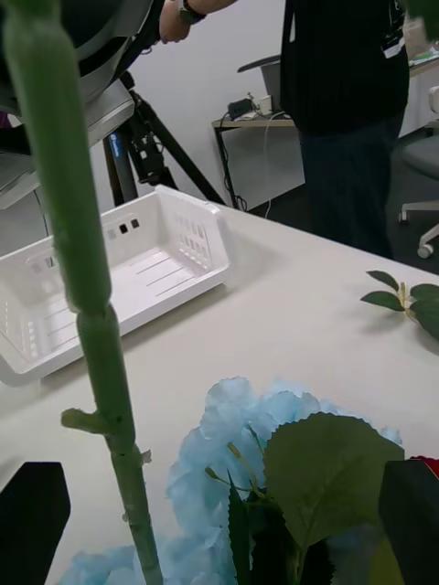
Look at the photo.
- camera range to point x=32, y=209: 185 cm
- broad green leaf visible: 1
